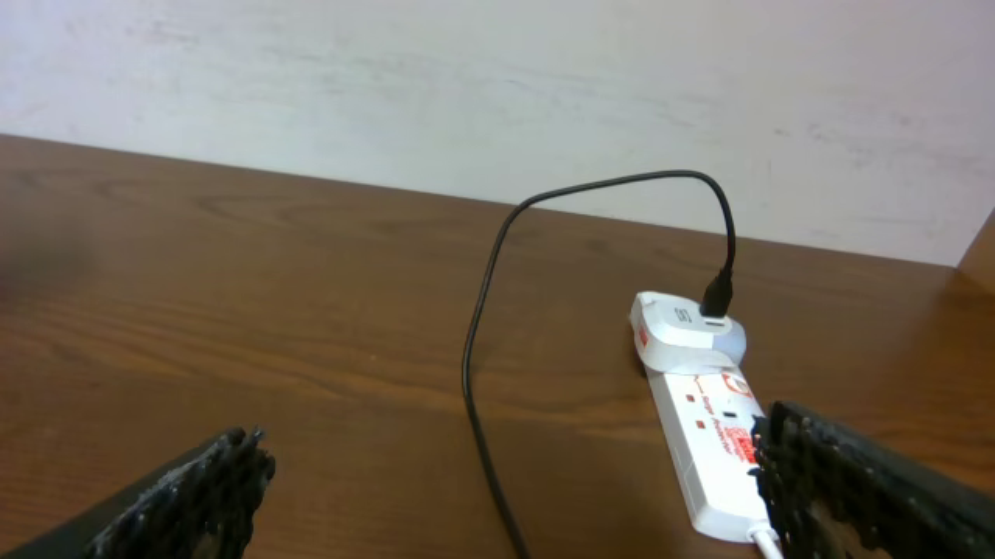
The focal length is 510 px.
1. In a straight line, how far is the charger at pixel (678,322) from the fingertips? I need it in inches.
10.6 in.
